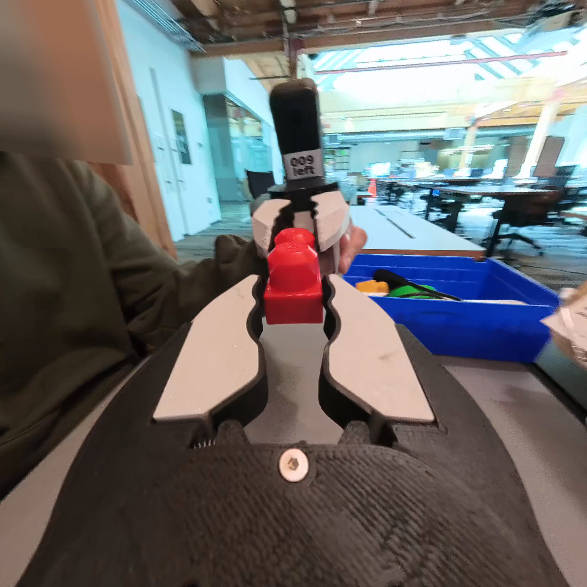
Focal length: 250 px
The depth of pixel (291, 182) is 0.264 m.
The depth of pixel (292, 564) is 0.038 m.
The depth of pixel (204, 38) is 4.150 m.
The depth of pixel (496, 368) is 0.361 m.
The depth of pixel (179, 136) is 4.126 m.
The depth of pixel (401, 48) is 4.438 m.
